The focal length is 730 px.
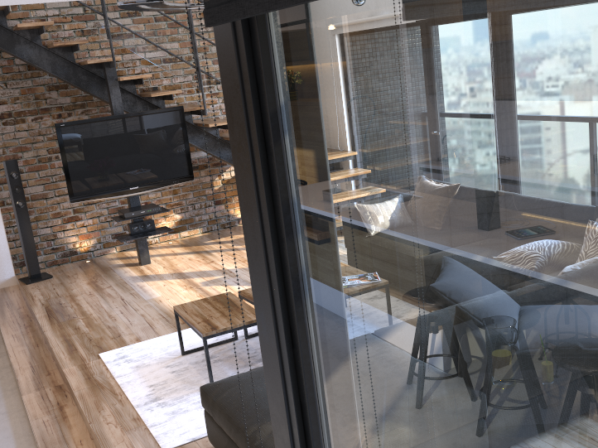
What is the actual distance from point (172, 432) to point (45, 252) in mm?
4429

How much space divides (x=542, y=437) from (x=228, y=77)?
86 cm

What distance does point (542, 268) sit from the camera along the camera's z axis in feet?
2.56

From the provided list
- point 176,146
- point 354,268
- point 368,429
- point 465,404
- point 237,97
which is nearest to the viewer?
point 465,404

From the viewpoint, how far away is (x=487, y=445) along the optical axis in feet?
3.09

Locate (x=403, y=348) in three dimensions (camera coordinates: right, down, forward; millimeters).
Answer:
(156, 185, 1085)

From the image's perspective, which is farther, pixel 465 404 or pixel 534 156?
pixel 465 404

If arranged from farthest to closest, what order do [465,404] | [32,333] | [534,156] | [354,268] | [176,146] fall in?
[176,146], [32,333], [354,268], [465,404], [534,156]

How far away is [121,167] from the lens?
7.08 m

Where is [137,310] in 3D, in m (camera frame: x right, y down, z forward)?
(-1.31, 0.71, 6.05)

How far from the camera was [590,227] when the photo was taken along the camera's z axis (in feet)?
2.32

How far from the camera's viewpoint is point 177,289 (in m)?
6.50

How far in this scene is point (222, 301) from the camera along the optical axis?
15.9ft

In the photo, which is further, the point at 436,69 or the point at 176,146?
the point at 176,146

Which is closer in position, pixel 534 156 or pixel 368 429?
pixel 534 156

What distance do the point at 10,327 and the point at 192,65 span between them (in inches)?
115

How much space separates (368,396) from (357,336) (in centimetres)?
10

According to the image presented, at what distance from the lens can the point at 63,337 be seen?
5656 mm

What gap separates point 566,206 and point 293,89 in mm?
616

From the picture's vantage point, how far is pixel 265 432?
3069mm

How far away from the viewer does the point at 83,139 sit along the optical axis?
22.6ft

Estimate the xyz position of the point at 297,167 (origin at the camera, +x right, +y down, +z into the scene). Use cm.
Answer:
(0, -10, 129)

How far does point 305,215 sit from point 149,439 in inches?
116
